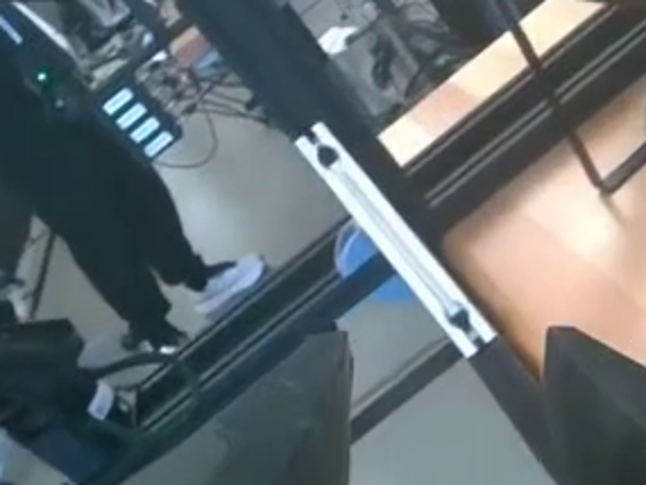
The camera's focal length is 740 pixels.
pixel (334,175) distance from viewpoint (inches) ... 16.0
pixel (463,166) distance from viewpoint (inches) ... 17.8
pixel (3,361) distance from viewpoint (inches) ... 16.6
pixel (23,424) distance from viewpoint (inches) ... 17.6
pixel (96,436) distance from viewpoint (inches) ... 18.4
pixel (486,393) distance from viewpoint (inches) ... 13.5
